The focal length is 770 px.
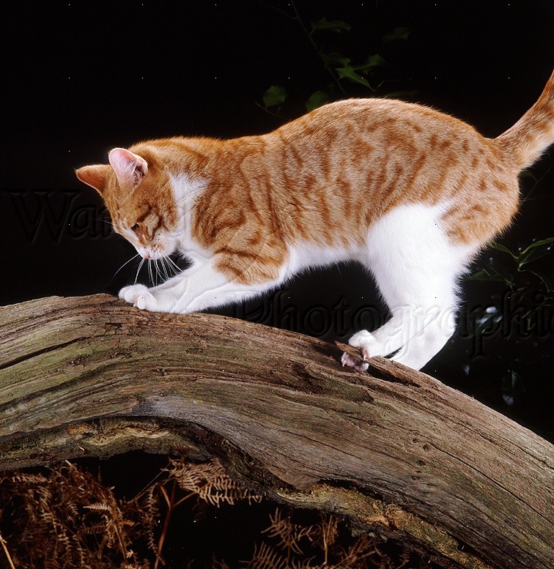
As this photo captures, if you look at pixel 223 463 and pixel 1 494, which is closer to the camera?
pixel 223 463

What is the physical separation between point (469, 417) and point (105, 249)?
53.5 inches

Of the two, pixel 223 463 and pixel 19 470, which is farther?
pixel 19 470

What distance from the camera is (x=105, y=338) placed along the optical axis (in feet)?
6.79

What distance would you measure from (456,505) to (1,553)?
1492 millimetres

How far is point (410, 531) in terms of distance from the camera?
7.14 ft

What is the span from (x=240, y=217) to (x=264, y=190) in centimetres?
11

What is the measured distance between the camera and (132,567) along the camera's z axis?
94.0 inches

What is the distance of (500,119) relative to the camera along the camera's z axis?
2627 millimetres

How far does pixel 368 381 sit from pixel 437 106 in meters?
1.05

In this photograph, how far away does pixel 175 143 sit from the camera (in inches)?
92.6

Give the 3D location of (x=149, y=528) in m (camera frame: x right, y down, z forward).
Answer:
(-0.43, 0.81, 2.61)

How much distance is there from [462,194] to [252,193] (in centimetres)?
60

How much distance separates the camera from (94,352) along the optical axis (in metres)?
2.05

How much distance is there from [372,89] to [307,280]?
0.73 meters

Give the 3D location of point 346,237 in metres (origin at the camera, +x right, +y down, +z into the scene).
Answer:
(0.21, -0.14, 2.30)

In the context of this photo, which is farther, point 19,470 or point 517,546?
point 19,470

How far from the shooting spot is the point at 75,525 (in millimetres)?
2646

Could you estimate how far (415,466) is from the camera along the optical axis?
211cm

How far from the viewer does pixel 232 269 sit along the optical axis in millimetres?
2230

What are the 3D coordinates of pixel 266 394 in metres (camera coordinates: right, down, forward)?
(-0.03, 0.29, 2.08)
